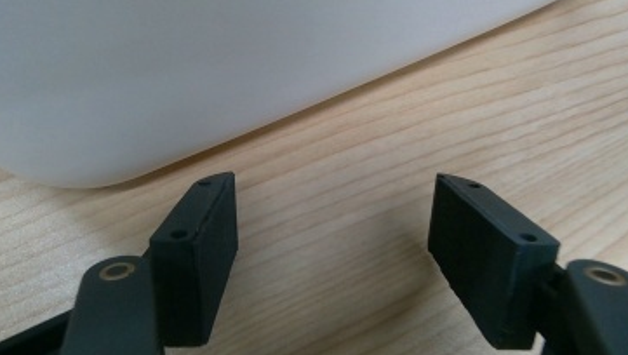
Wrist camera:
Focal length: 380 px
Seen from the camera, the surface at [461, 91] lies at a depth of 144 millimeters.
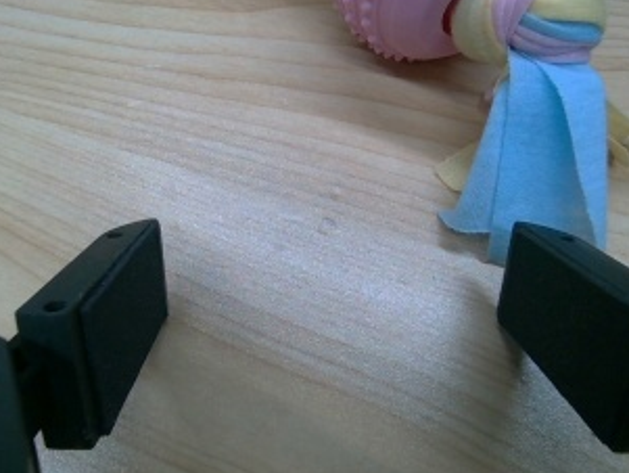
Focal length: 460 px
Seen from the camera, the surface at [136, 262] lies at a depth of 73 millimeters.
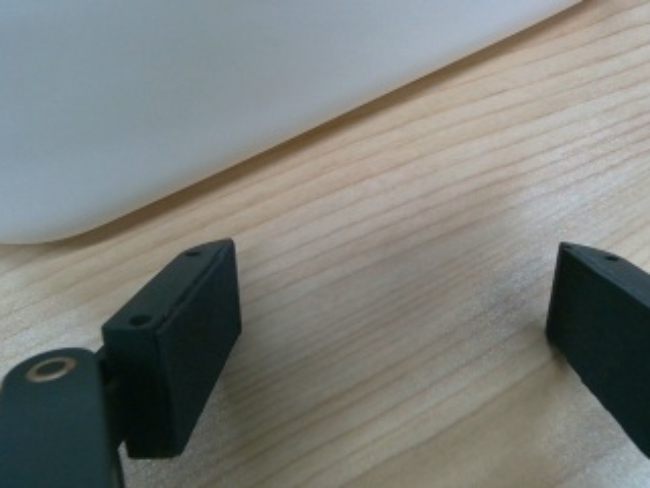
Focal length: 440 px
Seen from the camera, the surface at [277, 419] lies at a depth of 97 millimeters.
